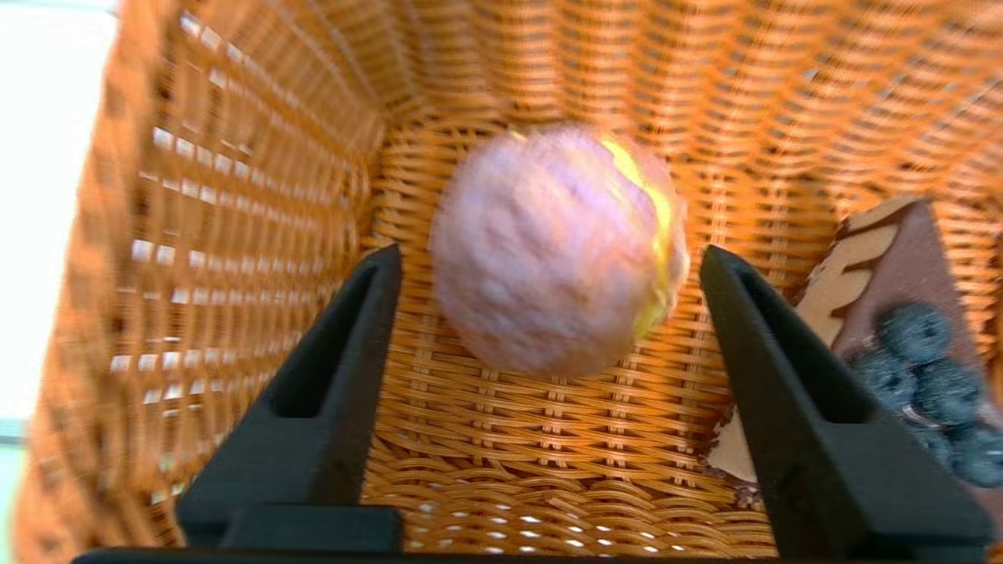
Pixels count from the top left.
Q: To grasp the bun, what opening width is needed in cm?
A: about 7.2 centimetres
Q: Along the viewing direction, how far away is the bun in cm?
A: about 12.5 centimetres
Q: At what distance from the camera does the cake slice appear in cm?
A: about 13.2 centimetres
